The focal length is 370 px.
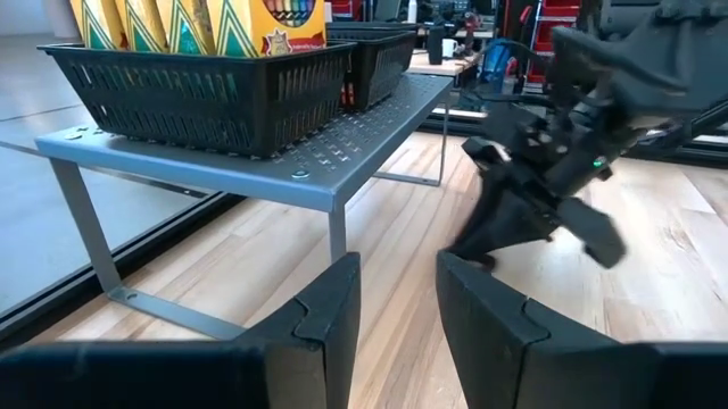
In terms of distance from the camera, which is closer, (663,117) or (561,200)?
(663,117)

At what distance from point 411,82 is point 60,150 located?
12.42 inches

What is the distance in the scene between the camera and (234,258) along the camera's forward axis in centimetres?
35.0

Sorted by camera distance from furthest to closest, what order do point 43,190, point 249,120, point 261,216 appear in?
point 43,190 → point 261,216 → point 249,120

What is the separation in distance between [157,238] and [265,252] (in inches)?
4.07

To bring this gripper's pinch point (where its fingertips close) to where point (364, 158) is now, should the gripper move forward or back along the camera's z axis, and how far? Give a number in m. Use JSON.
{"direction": "forward", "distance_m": 0.096}

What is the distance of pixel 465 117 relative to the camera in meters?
0.71

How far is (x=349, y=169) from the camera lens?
0.625 feet

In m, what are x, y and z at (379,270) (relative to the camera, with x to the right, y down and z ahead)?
(0.011, 0.057, 0.334)

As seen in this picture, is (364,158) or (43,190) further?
(43,190)

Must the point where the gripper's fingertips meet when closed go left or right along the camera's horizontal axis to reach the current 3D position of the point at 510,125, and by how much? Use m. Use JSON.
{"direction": "right", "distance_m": 0.102}

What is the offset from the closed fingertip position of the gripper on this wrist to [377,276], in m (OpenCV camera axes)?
(-0.001, 0.042, 0.216)

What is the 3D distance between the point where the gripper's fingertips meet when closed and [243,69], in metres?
0.12

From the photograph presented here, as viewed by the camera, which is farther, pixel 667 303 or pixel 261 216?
pixel 261 216

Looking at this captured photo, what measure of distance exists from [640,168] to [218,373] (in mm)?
656

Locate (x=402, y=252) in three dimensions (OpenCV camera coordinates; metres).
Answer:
(0.034, 0.044, 0.357)

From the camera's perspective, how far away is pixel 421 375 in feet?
0.78

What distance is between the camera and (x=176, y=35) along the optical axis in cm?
19.7

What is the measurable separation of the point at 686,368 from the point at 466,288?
4.6 centimetres

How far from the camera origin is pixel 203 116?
0.19m

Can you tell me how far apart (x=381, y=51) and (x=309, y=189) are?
154 mm

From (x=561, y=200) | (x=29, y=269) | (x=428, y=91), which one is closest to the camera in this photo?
(x=561, y=200)

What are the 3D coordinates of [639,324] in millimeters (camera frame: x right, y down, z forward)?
(206, 88, 276)

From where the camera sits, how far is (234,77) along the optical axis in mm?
173

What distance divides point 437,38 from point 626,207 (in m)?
1.68

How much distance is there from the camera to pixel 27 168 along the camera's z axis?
2663 mm

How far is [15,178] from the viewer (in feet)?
8.28
